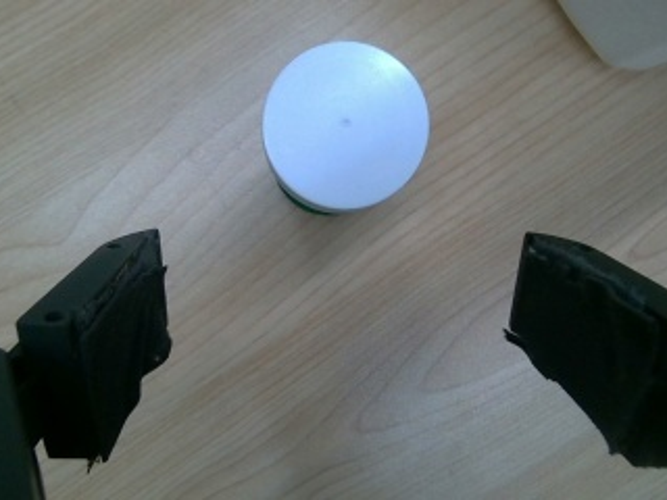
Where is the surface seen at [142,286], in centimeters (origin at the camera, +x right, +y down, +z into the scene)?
(-3.7, 0.7, 8.6)

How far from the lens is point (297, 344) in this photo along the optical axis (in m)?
0.162

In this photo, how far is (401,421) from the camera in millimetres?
167

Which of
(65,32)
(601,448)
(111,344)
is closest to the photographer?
(111,344)

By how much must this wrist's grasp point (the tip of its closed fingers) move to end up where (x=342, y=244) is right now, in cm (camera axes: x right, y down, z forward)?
(0.3, -0.4, 5.0)

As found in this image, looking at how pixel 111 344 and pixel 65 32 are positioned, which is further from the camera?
pixel 65 32

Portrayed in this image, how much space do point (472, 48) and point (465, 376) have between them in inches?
4.59

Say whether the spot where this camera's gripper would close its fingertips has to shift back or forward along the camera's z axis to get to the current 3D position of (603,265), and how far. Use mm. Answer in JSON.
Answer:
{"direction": "back", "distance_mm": 30}

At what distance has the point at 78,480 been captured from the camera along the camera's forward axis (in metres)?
0.158

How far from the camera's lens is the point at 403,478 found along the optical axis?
0.167 meters

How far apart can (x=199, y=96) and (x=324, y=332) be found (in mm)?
95

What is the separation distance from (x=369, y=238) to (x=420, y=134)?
5.9 centimetres

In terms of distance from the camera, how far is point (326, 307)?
0.163 meters

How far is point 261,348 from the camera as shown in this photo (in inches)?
6.36

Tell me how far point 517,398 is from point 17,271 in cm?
18.7

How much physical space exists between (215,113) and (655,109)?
15.6cm

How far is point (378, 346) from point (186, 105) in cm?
11.0

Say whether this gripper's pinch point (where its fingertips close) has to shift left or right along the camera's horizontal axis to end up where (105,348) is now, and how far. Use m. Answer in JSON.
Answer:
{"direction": "left", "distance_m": 0.037}

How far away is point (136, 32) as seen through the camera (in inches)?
6.04

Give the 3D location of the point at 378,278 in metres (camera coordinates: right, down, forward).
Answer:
(0.016, 0.010, 0.164)

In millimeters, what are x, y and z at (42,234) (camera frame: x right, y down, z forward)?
(-104, -6, 153)

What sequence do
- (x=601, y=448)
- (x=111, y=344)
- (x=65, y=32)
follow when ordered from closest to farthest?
(x=111, y=344), (x=65, y=32), (x=601, y=448)

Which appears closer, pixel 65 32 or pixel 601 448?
pixel 65 32

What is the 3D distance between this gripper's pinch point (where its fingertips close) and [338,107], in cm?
3.6

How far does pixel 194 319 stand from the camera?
159 millimetres

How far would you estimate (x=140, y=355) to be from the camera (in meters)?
0.085
